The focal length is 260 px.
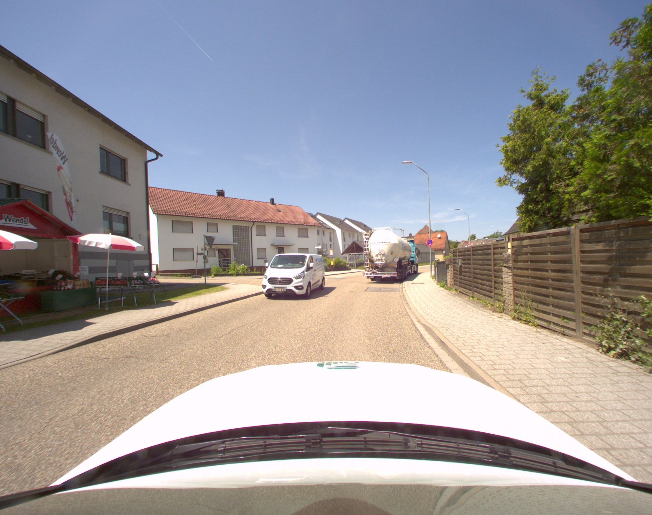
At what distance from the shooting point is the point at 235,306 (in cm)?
913

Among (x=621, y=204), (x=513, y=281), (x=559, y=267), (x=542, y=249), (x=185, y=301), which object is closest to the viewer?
(x=621, y=204)

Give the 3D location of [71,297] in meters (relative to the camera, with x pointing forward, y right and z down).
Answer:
(7.86, -7.44, 1.17)

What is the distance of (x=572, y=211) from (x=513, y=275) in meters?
2.08

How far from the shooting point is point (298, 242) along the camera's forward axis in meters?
35.4

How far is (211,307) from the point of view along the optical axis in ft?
28.5

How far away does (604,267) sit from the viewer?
140 inches

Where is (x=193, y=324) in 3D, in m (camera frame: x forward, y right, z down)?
(6.55, -3.29, 1.64)

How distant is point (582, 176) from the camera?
327cm

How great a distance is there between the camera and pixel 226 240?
29.3 metres

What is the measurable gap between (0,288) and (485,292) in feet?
40.5

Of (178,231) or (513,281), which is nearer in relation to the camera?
(513,281)

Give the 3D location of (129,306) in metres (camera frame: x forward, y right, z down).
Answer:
(8.45, -6.21, 1.55)

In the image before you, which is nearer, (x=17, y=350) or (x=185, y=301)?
(x=17, y=350)

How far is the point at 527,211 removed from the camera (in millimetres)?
6018

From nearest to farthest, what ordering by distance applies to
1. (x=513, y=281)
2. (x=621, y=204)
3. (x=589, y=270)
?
(x=621, y=204) → (x=589, y=270) → (x=513, y=281)

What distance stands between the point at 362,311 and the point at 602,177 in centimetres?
594

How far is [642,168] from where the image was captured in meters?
2.92

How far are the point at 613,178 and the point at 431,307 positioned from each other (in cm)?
544

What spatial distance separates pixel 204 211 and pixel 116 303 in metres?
21.0

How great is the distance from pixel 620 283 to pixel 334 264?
107 feet

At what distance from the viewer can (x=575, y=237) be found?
4045 mm

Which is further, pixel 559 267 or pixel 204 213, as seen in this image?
pixel 204 213
